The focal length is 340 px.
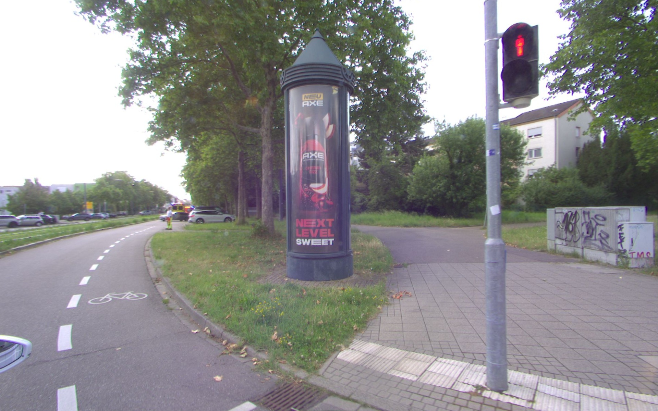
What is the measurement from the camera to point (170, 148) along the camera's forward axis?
20.4m

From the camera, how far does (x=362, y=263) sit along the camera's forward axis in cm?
936

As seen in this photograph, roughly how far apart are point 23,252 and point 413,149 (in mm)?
39868

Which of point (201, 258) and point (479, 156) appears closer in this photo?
point (201, 258)

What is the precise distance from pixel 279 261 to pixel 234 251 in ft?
6.65

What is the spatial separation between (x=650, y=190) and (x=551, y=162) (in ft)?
34.4

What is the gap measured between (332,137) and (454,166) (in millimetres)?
23383

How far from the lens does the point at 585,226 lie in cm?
941

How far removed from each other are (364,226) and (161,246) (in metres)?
14.9

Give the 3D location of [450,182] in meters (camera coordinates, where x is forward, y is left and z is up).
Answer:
(27.62, -9.93, 2.29)

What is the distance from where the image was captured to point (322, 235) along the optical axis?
23.3ft

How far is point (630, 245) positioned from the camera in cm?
810

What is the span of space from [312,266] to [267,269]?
1.84m

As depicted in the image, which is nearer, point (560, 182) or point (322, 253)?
point (322, 253)

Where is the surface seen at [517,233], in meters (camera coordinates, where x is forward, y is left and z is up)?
(16.30, -9.13, -1.03)

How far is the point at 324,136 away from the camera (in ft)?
23.0

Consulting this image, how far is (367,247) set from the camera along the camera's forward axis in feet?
41.2

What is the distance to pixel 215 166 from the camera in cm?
3433

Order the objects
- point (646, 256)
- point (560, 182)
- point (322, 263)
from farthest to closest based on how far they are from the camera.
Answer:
1. point (560, 182)
2. point (646, 256)
3. point (322, 263)

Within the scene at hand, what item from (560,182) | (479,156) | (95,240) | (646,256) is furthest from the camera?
(560,182)

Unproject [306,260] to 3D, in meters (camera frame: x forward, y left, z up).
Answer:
(7.08, 0.49, -0.98)

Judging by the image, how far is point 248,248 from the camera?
460 inches

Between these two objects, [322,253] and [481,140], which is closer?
[322,253]
